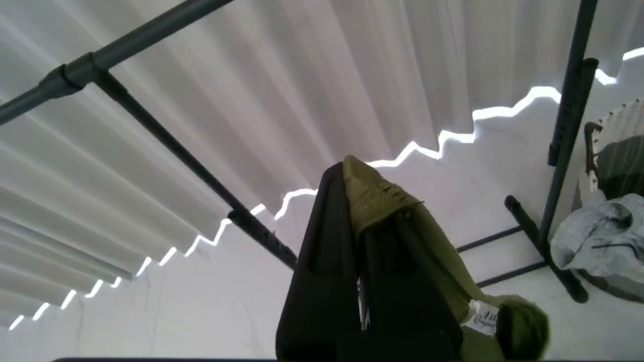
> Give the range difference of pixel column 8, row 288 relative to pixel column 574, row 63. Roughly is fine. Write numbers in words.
One hundred ten centimetres
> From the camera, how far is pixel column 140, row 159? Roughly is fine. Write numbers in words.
One hundred thirty-one centimetres
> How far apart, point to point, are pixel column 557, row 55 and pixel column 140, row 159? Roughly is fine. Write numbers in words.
One hundred seventy-five centimetres
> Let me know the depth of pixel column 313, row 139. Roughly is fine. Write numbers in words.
One hundred forty-three centimetres
